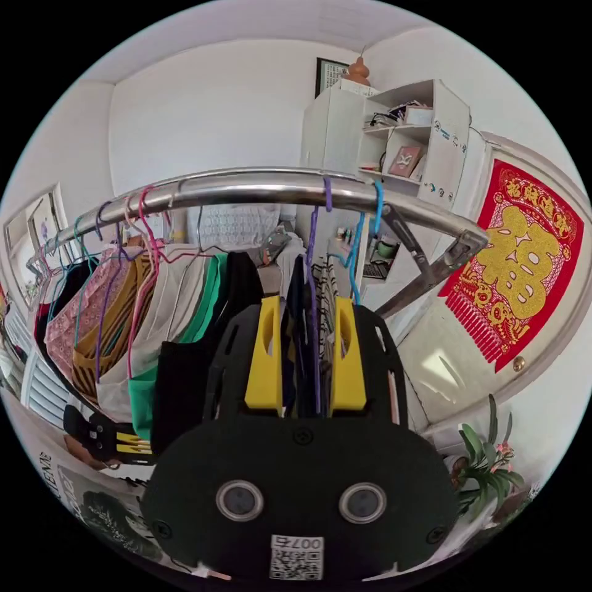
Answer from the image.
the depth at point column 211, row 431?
About 4.3 cm.
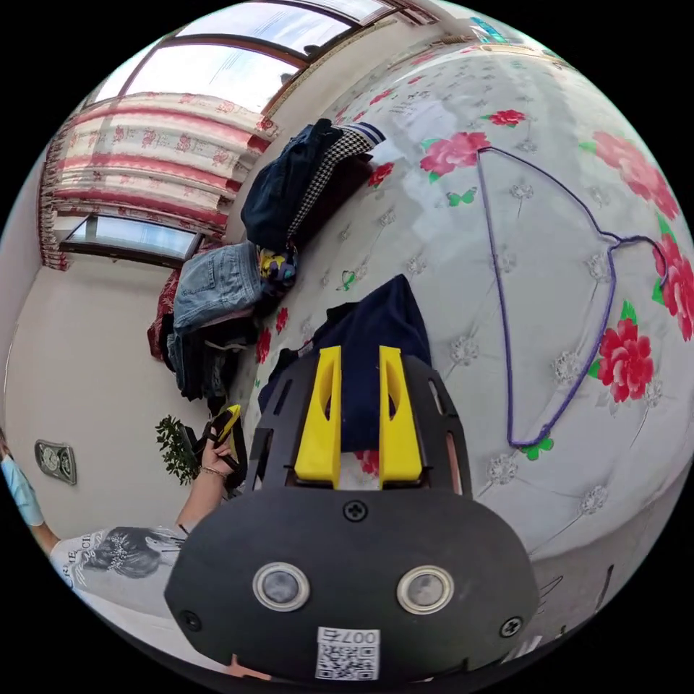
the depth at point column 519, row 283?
About 18.2 cm.
